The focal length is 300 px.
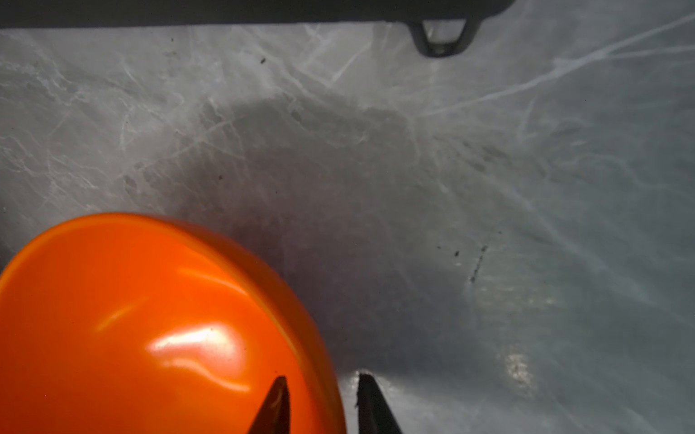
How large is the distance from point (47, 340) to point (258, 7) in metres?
0.132

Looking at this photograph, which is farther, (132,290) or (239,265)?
(132,290)

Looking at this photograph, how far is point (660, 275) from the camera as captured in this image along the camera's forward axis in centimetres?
10.2

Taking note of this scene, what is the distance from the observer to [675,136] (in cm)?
9.8

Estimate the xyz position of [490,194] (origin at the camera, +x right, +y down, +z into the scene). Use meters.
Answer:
(0.048, -0.007, 0.108)

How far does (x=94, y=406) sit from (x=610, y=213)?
186 millimetres

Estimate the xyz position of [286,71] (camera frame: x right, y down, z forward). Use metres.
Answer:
(-0.024, -0.052, 0.115)

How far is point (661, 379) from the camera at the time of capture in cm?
10.4

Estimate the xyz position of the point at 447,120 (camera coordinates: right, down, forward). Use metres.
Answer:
(0.034, -0.031, 0.108)

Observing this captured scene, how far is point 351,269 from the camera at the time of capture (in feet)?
0.387

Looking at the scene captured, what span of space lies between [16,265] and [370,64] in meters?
0.121

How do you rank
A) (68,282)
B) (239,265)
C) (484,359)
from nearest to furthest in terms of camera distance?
(239,265)
(68,282)
(484,359)

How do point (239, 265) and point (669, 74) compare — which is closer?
point (239, 265)

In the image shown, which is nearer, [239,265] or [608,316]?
[239,265]

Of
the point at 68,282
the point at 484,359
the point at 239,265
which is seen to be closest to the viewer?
the point at 239,265

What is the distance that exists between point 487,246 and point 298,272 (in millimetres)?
70

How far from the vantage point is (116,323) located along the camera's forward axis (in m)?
0.106

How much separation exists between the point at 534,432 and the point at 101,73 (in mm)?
221

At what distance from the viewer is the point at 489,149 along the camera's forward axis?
0.106m

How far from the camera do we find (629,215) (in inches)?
4.01

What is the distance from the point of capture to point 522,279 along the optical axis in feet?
0.355

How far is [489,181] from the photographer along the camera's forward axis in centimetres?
10.7

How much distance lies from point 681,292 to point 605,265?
2.1 centimetres
